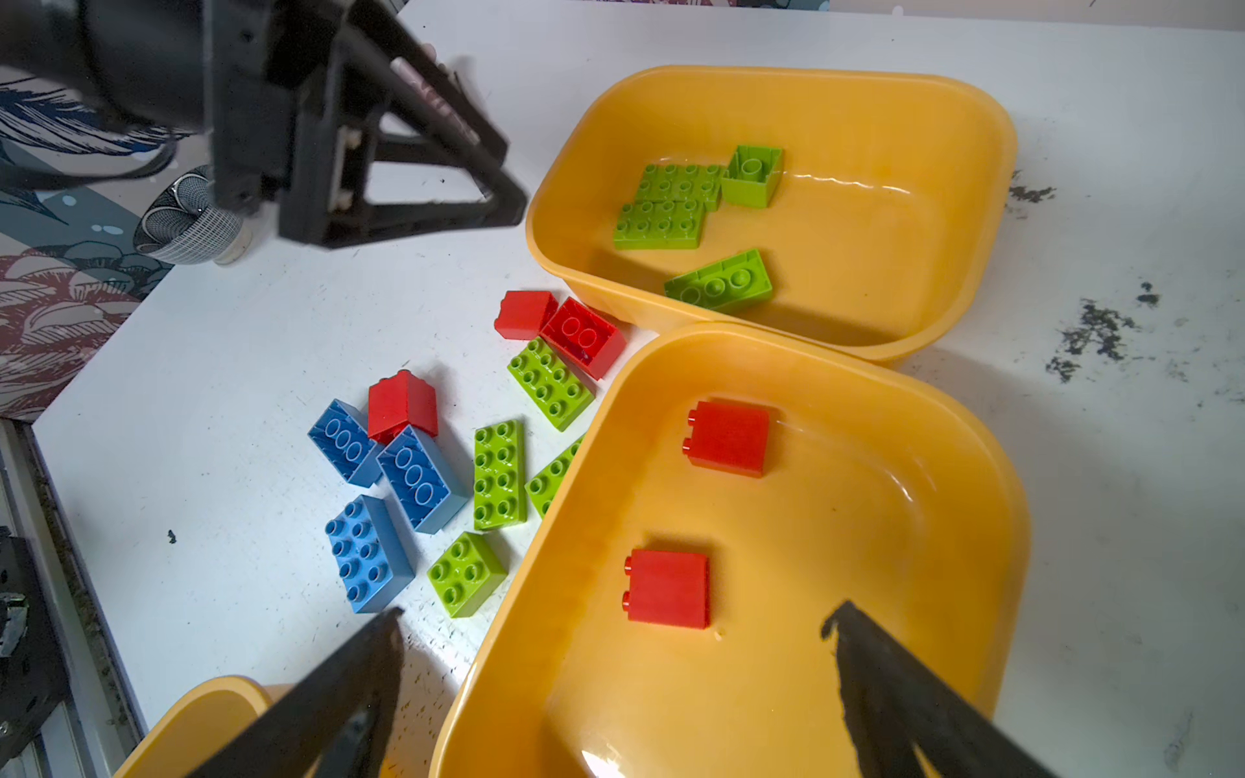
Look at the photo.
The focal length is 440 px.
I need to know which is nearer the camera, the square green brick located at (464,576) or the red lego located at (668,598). the red lego
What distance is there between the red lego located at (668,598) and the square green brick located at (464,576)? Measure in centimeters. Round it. 12cm
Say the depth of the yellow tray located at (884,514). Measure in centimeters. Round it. 21cm
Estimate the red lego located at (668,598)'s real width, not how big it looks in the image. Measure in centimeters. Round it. 4cm
